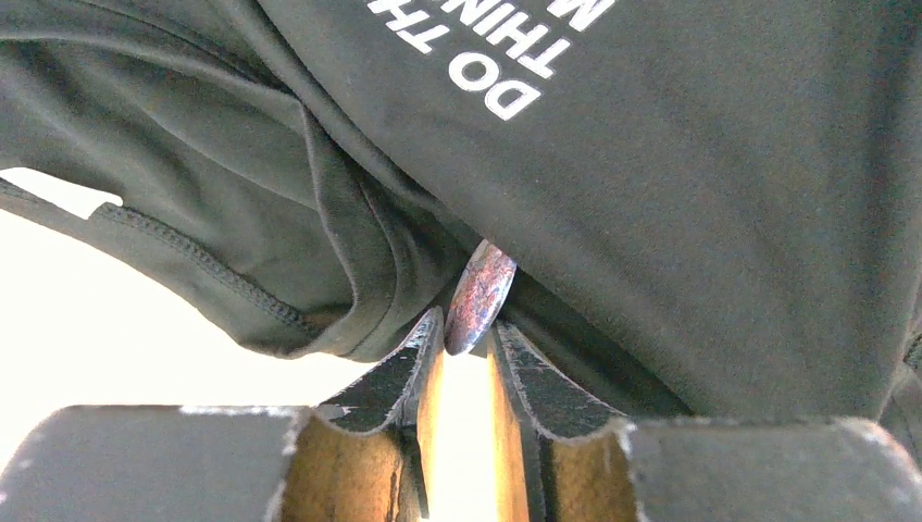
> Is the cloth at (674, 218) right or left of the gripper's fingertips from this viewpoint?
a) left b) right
b) right
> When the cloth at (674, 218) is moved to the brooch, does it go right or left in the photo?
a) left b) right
a) left
